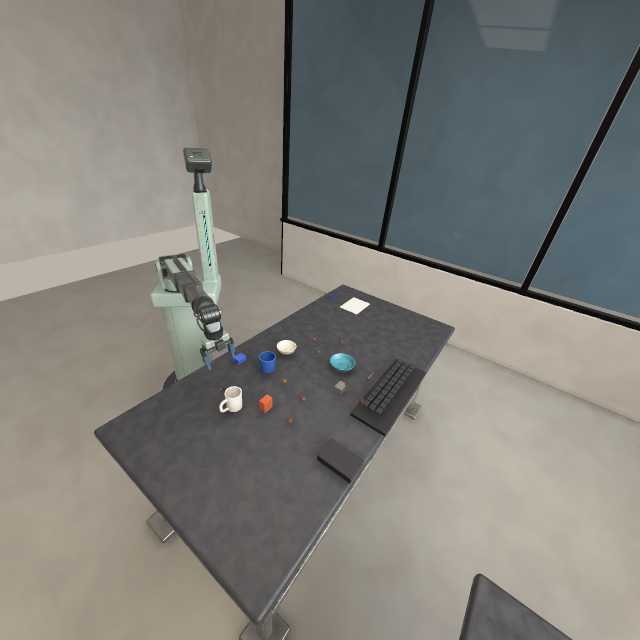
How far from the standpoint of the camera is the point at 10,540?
1412 millimetres

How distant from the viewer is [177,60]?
14.170ft

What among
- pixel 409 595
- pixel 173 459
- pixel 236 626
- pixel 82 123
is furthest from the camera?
pixel 82 123

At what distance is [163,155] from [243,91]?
1595 millimetres

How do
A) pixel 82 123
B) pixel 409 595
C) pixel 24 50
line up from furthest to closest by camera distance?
1. pixel 82 123
2. pixel 24 50
3. pixel 409 595

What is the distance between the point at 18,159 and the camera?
135.30 inches

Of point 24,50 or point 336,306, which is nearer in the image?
point 336,306

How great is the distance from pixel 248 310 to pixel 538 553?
2843 mm

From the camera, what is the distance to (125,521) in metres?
1.515

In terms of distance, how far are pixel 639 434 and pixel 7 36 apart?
6.682 metres

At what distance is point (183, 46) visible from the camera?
14.152 feet

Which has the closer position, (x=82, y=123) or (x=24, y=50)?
(x=24, y=50)

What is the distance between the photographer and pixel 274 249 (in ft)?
15.854

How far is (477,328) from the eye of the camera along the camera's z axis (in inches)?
110.32

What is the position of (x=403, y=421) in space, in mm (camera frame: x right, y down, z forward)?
(598, 727, 2181)

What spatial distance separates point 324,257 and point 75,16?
3.825 meters

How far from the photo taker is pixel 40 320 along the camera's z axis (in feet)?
9.219

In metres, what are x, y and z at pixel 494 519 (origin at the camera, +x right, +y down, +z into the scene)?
(0.957, 1.094, 1.669)

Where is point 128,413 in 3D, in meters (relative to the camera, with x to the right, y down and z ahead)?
(-0.739, 0.361, 1.175)

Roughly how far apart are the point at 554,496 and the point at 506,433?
438 mm

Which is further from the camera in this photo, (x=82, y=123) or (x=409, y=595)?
(x=82, y=123)

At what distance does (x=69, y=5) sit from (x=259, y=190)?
2.653m

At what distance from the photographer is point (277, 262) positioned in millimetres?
4405
